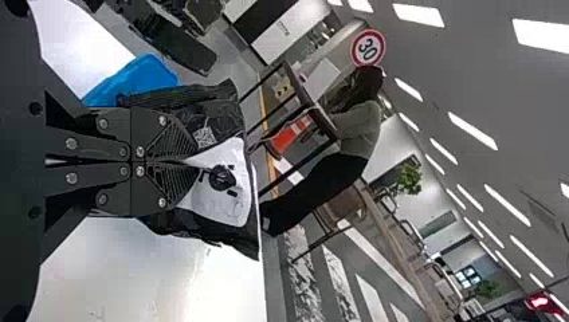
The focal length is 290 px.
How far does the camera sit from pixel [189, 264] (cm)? 42.6 cm
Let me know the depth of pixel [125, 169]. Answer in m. 0.132 m
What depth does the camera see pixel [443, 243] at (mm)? 7564 mm
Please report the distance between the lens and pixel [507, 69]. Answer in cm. 321.6 cm
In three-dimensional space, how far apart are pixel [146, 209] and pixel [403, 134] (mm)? 8149 mm
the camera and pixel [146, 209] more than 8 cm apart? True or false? true
